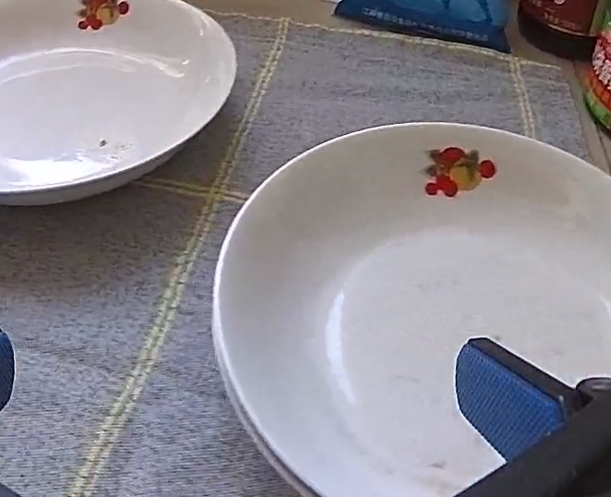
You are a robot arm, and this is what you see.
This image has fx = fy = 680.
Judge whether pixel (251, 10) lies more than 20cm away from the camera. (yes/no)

Yes

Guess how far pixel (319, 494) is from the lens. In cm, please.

About 17.6cm

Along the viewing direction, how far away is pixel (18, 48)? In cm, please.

About 35.7cm

